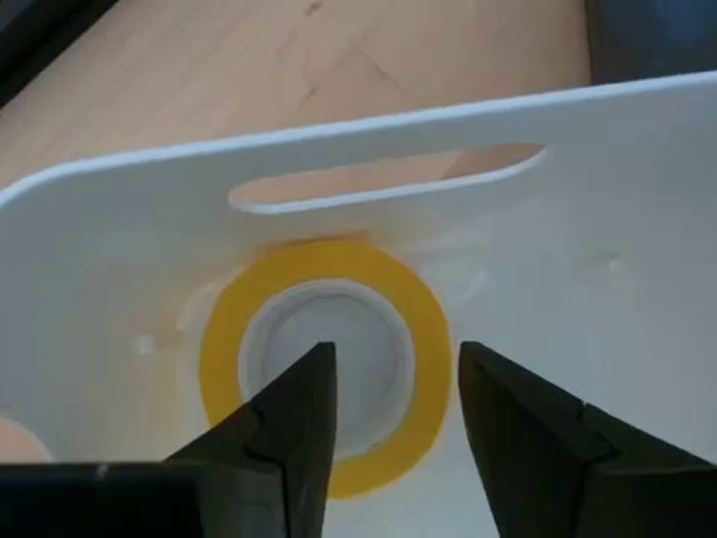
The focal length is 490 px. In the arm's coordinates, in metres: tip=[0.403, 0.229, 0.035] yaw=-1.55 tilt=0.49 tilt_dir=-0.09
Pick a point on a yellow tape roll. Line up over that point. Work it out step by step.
Yellow tape roll: pixel (323, 265)
Going straight down, the gripper lands at: (387, 356)
Error right in the picture ≈ -0.016 m
Error up in the picture ≈ 0.022 m
Picture right, in the arm's axes = (cos(yaw), sin(yaw)) = (cos(-1.55), sin(-1.55)) = (0.021, -1.000)
Picture up, in the arm's axes = (-sin(yaw), cos(yaw)) = (1.000, 0.021)
Move = error right * picture right + error up * picture up = -0.016 * (0.021, -1.000) + 0.022 * (1.000, 0.021) = (0.022, 0.016) m
Target = tip + move = (0.403, 0.229) + (0.022, 0.016) = (0.425, 0.245) m
Distance to move = sqrt(0.022^2 + 0.016^2) = 0.027 m
Lined up to begin with (within 0.02 m)? 0.027 >= 0.02, so no
